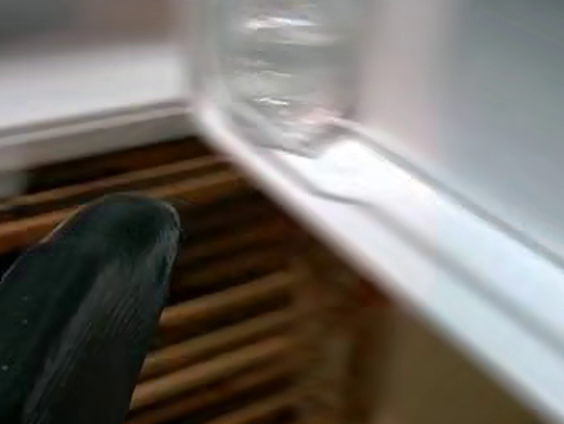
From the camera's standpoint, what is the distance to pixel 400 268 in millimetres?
283

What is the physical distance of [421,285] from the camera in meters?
0.272

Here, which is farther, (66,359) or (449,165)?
(449,165)

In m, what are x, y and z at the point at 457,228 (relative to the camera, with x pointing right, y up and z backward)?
(0.084, -0.008, -0.305)

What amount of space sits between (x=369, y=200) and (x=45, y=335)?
0.890 ft

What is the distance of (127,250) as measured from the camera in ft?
0.270

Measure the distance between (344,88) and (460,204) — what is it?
9.7 centimetres

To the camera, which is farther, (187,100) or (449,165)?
(187,100)

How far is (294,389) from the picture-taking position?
805 millimetres

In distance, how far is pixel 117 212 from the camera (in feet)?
0.290

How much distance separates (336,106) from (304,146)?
0.096 feet

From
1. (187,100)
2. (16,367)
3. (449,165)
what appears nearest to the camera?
(16,367)

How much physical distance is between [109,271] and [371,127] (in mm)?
313

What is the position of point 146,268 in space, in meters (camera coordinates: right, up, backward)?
(-0.018, -0.007, -0.089)

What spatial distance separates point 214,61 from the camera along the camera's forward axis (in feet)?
1.294

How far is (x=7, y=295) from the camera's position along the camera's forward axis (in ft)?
0.227

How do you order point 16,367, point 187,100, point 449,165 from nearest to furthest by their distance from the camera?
point 16,367 < point 449,165 < point 187,100

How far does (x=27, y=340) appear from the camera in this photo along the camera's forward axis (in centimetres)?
6.3

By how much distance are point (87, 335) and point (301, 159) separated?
0.296 m

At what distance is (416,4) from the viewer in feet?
1.074

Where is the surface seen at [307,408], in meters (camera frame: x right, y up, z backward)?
(0.033, -0.247, -0.833)

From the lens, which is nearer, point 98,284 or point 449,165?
point 98,284
